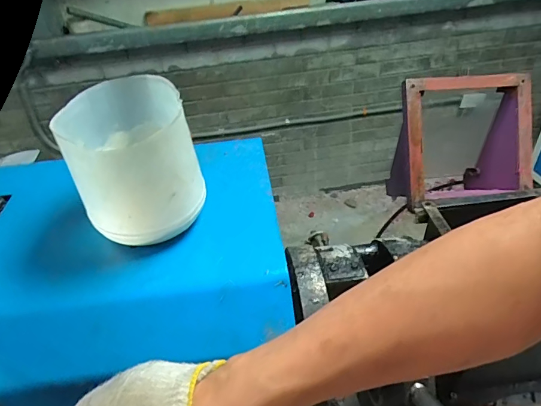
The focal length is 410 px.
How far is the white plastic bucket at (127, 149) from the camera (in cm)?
47.1
